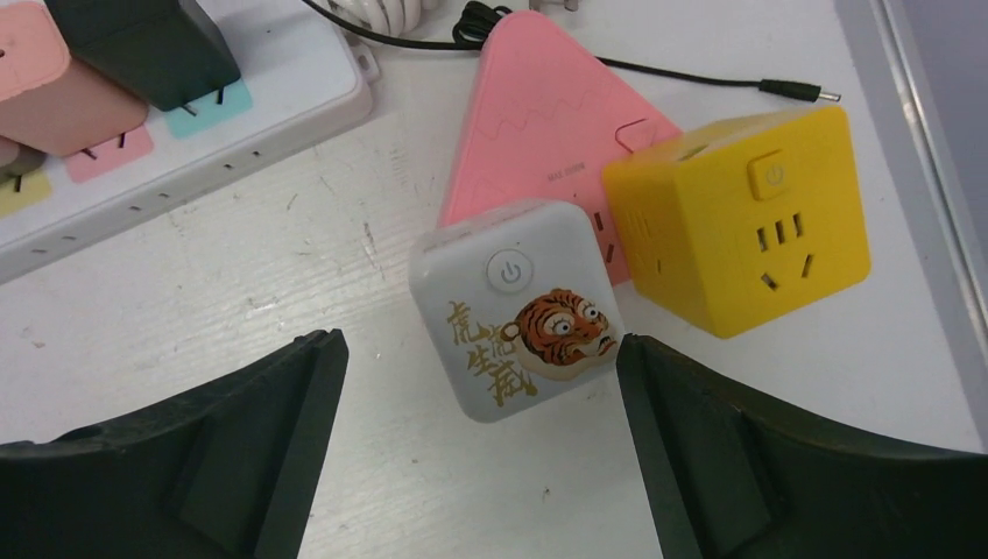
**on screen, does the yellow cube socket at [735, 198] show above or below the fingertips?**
above

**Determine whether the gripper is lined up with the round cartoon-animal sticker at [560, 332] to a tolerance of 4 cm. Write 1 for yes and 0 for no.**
1

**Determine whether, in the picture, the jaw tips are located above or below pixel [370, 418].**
above

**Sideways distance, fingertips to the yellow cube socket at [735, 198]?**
right: 7.7 cm

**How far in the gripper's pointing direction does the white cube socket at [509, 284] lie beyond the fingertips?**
0.9 cm

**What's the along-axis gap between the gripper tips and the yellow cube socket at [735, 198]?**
3.3 cm

